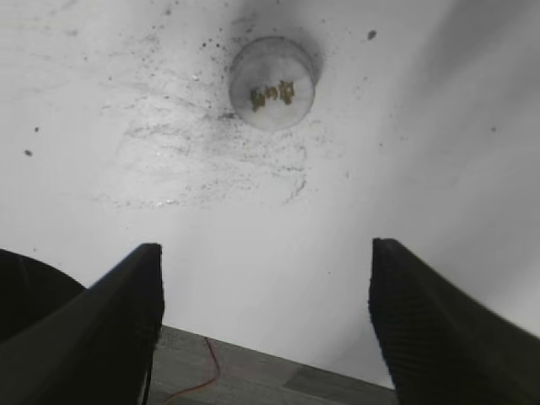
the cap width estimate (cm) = 2.8
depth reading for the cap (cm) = 13.3
